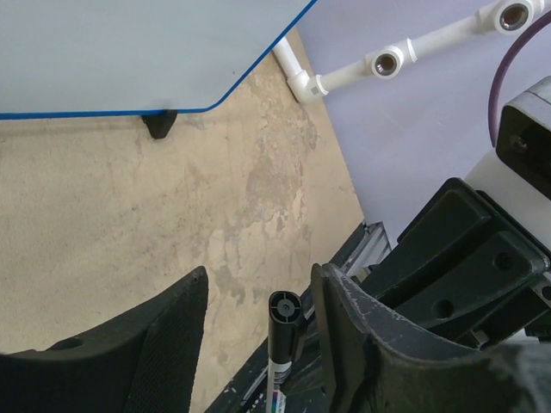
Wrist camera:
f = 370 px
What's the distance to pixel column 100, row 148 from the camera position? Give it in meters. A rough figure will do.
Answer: Depth: 0.30 m.
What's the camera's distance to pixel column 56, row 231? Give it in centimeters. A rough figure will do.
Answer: Around 26 cm.
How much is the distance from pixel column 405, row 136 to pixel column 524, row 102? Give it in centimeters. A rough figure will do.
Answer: About 55 cm, straight-line.
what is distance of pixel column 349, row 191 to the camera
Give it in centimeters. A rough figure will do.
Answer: Roughly 68 cm from the viewpoint.
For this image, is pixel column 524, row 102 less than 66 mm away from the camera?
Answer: nope
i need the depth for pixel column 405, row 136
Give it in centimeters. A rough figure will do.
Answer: Maybe 67 cm.
